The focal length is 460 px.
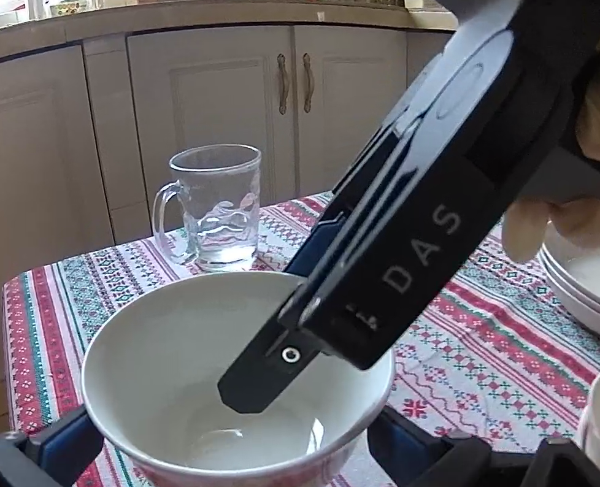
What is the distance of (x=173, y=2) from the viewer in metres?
0.784

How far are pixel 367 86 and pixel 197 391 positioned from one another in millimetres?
1124

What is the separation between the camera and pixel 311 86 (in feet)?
3.529

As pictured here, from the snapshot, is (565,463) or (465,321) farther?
(465,321)

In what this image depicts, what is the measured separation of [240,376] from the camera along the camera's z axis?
5.50 inches

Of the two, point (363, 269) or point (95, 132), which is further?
point (95, 132)

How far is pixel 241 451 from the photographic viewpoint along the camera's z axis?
158 millimetres

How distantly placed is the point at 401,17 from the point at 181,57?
59.5 centimetres

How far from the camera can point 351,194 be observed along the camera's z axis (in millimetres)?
192

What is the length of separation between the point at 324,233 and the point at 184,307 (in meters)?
0.067

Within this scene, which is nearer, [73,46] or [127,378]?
[127,378]

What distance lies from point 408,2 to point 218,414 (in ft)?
4.720

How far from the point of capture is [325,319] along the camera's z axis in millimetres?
94

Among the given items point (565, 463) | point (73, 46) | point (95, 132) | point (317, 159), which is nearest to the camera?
point (565, 463)

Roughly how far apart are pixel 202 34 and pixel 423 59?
1.989ft

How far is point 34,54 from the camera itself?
0.703 meters

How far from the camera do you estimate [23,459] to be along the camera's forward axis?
0.074 meters

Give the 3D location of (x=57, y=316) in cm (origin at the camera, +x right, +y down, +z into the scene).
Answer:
(-20.2, 5.8, 34.1)

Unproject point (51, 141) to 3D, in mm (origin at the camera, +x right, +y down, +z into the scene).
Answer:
(-474, -212, 784)

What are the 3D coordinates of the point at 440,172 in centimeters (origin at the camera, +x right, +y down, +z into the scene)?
(2.6, -1.4, 8.2)

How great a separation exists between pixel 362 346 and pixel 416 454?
0.123ft

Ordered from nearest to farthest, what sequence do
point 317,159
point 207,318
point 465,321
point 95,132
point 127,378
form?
1. point 127,378
2. point 207,318
3. point 465,321
4. point 95,132
5. point 317,159

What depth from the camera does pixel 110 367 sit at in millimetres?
148
